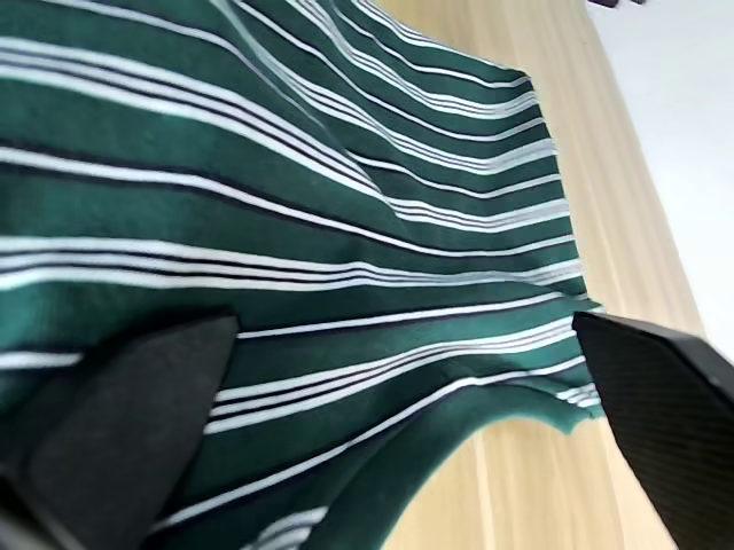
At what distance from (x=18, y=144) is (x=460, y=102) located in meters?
0.257

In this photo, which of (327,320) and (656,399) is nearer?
(656,399)

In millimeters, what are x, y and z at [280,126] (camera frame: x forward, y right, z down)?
(121, -33, -59)

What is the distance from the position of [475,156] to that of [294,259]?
0.623 feet

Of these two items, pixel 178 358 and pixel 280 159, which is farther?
pixel 280 159

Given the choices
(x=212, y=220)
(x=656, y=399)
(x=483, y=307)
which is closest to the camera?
(x=656, y=399)

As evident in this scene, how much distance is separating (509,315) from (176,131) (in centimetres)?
16.6

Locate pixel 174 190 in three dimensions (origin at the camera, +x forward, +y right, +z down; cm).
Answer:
(9.3, -5.4, -2.8)

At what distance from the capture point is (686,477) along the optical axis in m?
0.063

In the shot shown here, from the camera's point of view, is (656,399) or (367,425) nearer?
(656,399)

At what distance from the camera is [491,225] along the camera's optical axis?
23.5 cm

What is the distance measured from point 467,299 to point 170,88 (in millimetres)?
143

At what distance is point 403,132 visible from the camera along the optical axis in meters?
0.218

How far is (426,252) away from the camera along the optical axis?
0.177 m

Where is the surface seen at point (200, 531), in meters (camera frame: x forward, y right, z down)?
(0.093, -0.047, 0.063)

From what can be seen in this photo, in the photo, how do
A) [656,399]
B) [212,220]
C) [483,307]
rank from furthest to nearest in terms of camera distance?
1. [483,307]
2. [212,220]
3. [656,399]

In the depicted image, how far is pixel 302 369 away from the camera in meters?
0.114

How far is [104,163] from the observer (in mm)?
85

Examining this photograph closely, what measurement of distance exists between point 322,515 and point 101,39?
151 mm

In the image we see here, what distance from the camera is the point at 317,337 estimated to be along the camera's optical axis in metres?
0.121

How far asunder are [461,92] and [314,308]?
0.228 metres

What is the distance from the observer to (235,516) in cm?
10.0

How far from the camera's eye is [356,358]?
0.419 ft
